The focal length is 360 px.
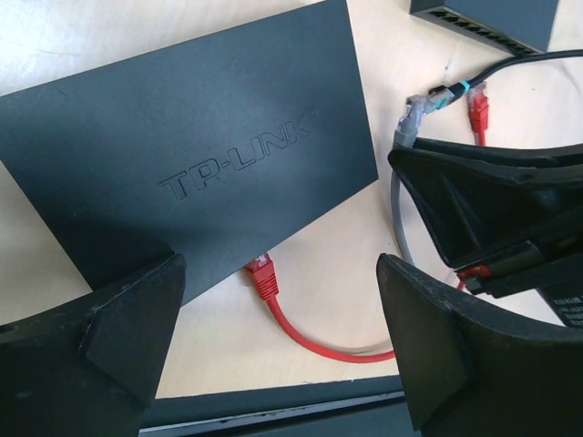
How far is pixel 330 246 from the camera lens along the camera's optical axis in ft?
0.78

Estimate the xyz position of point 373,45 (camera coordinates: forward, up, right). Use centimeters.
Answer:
(21.8, 10.9, 4.9)

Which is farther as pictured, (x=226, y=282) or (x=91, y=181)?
(x=226, y=282)

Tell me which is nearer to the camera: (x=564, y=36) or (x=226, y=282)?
(x=226, y=282)

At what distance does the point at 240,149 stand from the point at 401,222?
16.3cm

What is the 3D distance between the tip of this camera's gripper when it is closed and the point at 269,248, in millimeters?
30

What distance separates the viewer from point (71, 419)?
78 mm

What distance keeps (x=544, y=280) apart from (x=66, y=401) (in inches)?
7.48

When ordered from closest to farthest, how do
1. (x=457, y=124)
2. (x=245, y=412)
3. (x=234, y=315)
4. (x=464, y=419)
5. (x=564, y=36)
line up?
(x=464, y=419) < (x=234, y=315) < (x=245, y=412) < (x=457, y=124) < (x=564, y=36)

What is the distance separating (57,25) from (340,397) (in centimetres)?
29.6

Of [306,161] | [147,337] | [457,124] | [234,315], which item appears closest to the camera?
[147,337]

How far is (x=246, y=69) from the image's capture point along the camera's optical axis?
0.488 ft

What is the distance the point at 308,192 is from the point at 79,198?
0.10 metres

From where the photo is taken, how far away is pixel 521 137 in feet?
1.19

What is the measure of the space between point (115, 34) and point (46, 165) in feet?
0.20

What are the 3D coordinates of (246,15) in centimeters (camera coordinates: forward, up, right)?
(16.7, 9.9, -2.2)

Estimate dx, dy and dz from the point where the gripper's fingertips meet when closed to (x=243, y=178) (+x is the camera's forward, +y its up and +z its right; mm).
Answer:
(11, 36, -17)

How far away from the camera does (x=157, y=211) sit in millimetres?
141

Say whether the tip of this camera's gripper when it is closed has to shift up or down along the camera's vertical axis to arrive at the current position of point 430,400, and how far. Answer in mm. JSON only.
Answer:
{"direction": "down", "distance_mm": 32}

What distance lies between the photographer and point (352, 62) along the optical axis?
181 mm

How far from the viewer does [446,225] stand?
0.692ft

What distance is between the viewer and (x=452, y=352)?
82 mm

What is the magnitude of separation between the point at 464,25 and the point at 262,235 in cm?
20.8

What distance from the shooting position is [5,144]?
108mm

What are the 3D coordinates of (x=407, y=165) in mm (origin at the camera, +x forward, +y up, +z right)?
(217, 36, 69)

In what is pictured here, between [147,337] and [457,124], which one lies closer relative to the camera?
[147,337]

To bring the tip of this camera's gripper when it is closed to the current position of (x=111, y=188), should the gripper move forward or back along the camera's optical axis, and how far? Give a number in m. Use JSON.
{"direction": "back", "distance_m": 0.021}
